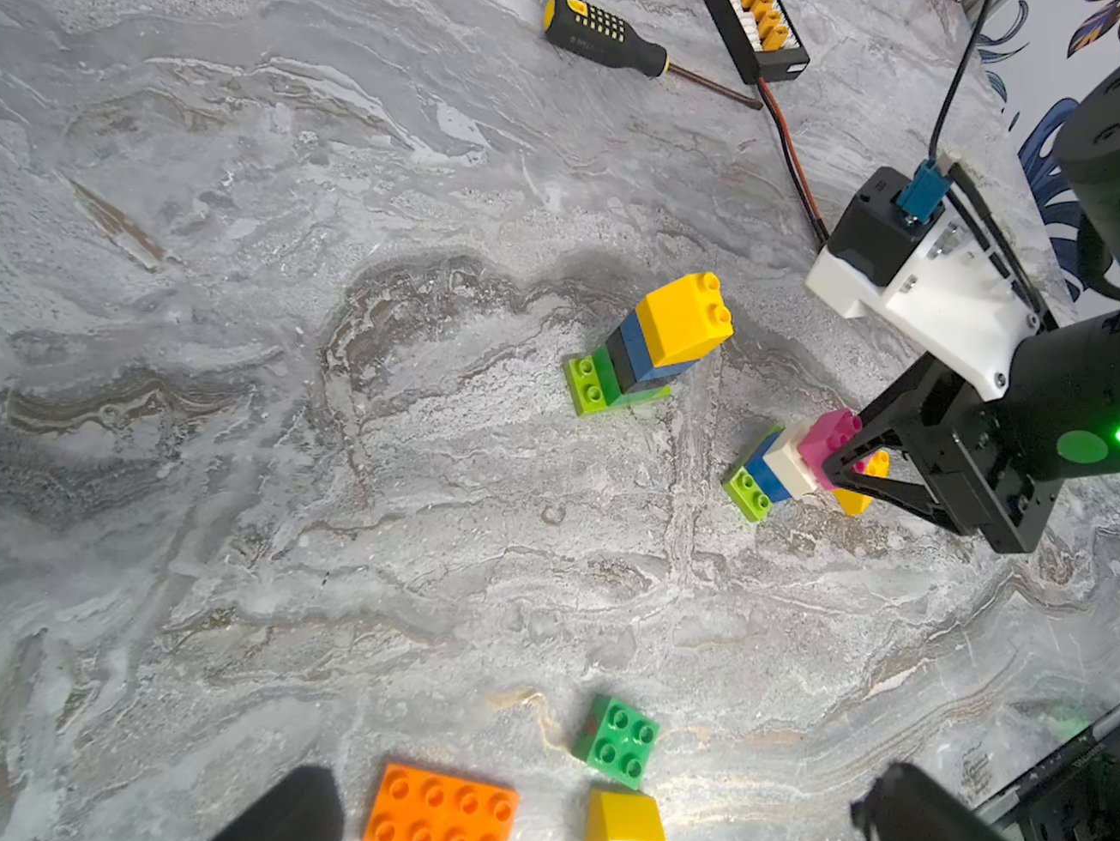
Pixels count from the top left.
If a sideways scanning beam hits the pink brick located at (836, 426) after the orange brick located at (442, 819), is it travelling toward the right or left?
right
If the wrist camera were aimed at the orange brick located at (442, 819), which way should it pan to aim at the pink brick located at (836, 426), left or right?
right
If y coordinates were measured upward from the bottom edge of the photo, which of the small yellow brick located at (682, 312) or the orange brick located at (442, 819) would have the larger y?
the small yellow brick
